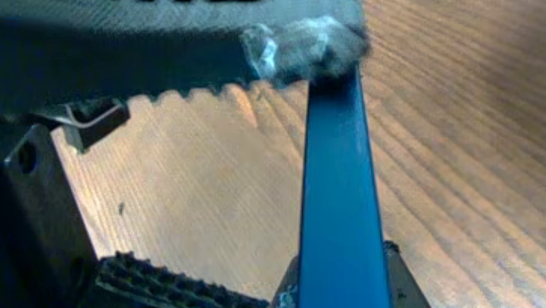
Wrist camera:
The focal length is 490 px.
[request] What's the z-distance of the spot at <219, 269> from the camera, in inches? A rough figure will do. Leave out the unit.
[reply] 15
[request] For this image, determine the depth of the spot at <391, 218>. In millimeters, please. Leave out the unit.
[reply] 285
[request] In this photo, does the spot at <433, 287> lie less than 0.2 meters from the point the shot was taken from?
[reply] nope
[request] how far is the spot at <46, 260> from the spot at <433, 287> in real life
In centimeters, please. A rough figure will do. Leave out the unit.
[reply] 19
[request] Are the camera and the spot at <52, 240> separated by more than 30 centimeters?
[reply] nope
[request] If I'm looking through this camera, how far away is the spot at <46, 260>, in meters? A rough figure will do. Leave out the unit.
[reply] 0.13
